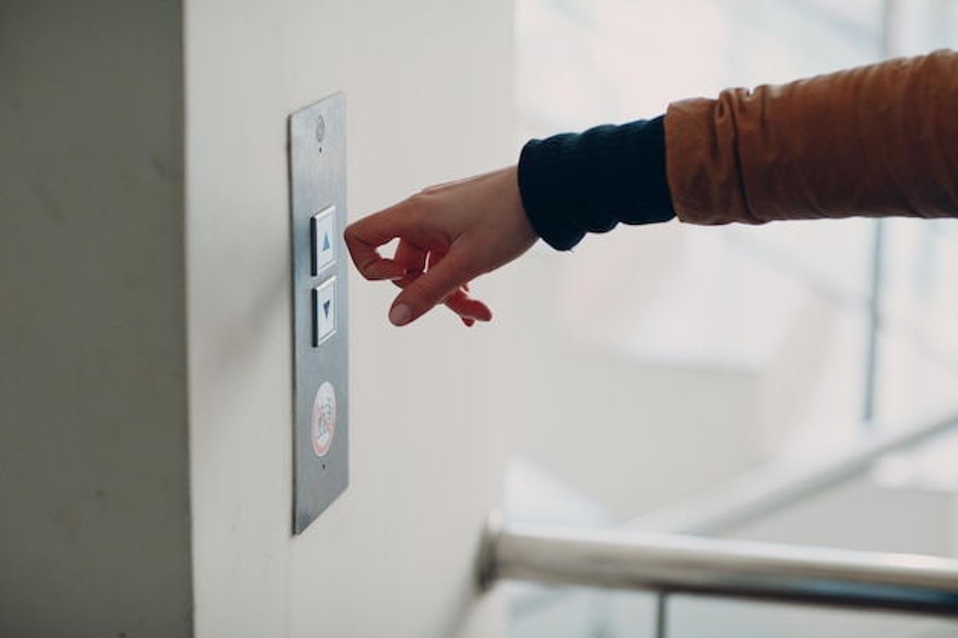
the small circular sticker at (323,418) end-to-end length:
4 centimetres
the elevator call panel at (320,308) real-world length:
23 centimetres
